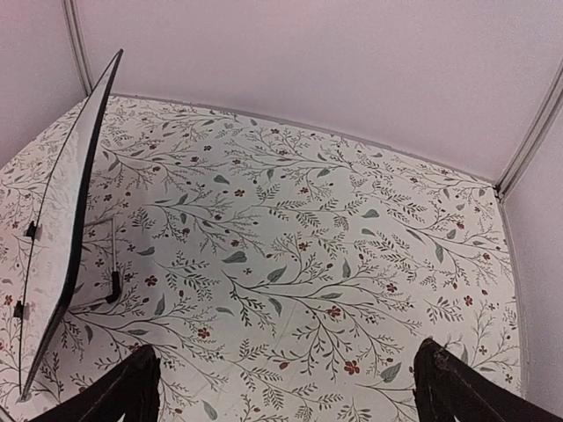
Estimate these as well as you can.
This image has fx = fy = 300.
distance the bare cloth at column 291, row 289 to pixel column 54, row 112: 841 millimeters
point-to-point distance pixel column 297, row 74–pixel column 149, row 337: 544 millimeters
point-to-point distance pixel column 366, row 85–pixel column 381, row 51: 80 millimeters
